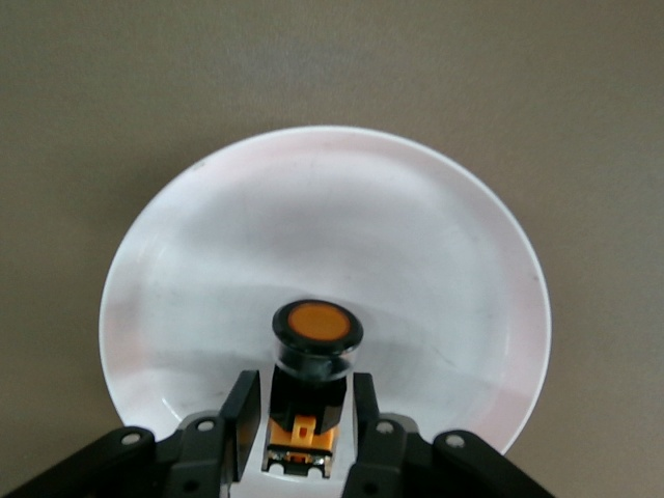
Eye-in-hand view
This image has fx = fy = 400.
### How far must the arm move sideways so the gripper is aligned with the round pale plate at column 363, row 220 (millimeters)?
23 millimeters to the right

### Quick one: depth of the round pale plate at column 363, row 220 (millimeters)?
164 millimeters

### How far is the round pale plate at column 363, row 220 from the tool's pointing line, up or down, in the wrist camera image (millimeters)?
72 millimeters up

